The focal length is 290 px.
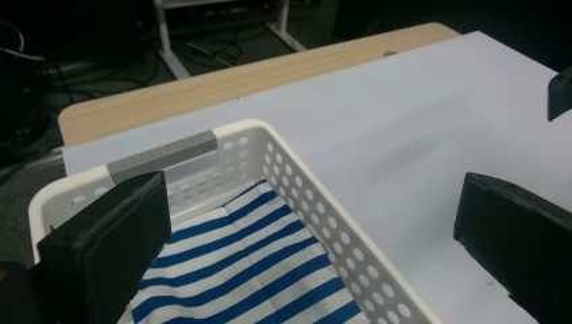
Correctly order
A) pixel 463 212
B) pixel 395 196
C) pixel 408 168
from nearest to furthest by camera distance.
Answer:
pixel 463 212 < pixel 395 196 < pixel 408 168

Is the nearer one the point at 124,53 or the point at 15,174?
the point at 15,174

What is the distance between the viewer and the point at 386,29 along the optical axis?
1551 millimetres

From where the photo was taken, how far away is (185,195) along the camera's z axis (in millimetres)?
255

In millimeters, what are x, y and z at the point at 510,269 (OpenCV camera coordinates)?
(54, 26, 70)

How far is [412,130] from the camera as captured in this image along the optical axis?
388mm

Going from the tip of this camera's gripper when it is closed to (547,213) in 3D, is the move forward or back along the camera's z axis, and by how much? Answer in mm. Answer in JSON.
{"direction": "back", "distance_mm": 50}

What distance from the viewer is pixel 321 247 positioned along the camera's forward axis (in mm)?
219

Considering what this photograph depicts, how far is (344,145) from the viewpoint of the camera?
1.161 feet

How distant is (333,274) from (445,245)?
141 mm

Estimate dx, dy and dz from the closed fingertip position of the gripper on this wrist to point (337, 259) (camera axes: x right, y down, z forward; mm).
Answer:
(30, 68, 109)

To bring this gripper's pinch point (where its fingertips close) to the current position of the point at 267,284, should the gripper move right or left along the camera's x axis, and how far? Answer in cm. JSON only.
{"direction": "left", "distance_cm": 2.3}

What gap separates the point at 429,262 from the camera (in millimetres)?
267

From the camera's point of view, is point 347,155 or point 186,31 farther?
point 186,31

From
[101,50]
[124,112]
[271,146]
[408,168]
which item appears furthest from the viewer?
[101,50]

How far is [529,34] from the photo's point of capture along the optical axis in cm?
68.2

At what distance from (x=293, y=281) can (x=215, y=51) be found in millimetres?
1641

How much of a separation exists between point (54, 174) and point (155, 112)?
0.917m

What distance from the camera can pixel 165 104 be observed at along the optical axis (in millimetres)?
390

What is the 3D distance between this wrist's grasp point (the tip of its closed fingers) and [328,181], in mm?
208

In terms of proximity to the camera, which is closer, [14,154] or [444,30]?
[444,30]

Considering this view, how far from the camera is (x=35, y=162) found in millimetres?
1039

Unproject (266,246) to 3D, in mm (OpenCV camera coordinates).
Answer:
(-14, 67, 230)

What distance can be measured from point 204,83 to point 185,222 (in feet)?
0.822

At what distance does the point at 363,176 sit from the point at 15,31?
1477mm

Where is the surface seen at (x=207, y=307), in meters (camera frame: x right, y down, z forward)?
(-0.056, 0.106, 0.211)

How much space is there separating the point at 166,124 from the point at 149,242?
289 millimetres
